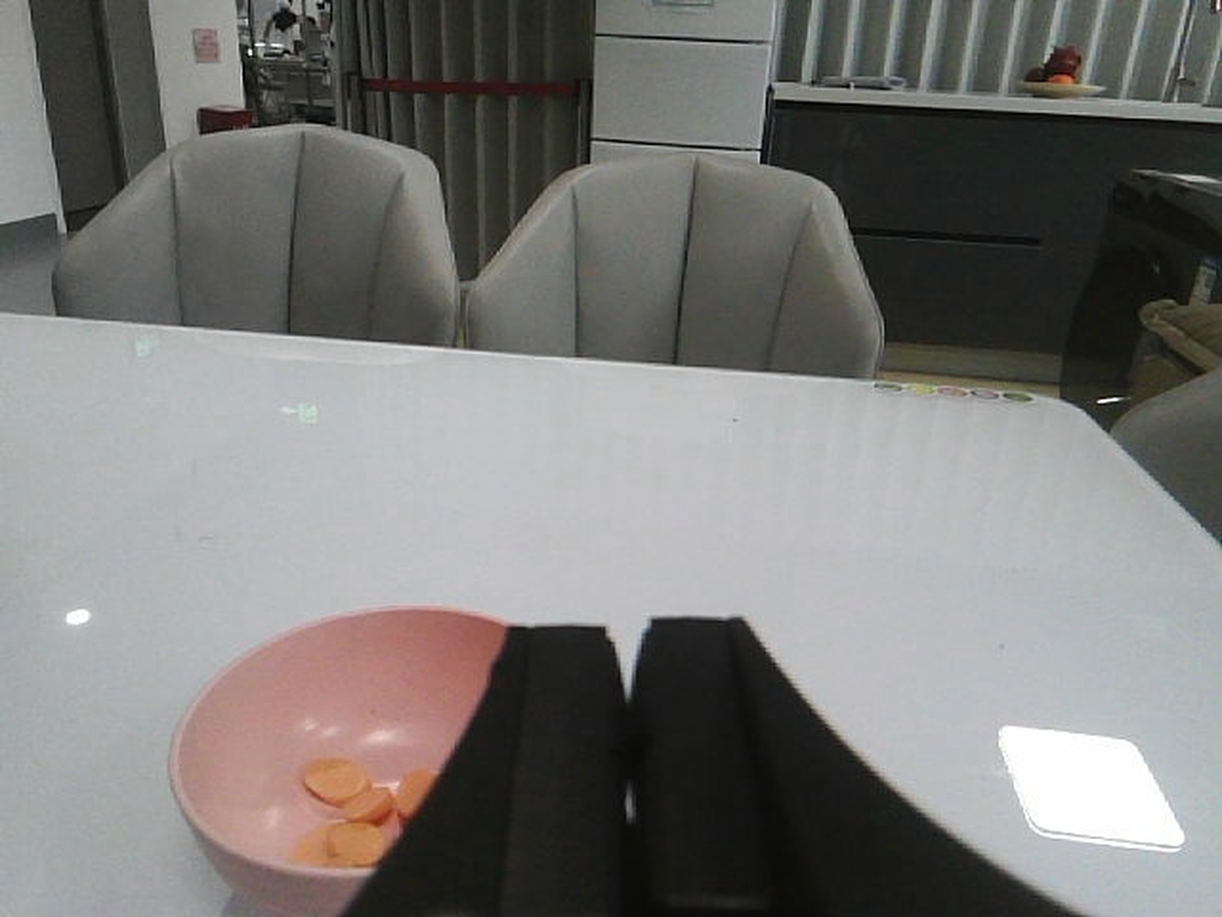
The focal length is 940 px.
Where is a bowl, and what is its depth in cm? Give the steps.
Location: (379, 688)
Opposite edges: (231, 664), (399, 778)
Span in the image = √((399 − 231)² + (778 − 664)²) = 203 px
Real span ≈ 7.7 cm
Depth = focal length × real span / span in the image = 940 × 7.7 / 203 = 35.7 cm
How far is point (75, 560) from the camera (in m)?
0.52
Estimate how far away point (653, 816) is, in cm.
8.3
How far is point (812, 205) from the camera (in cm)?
109.0
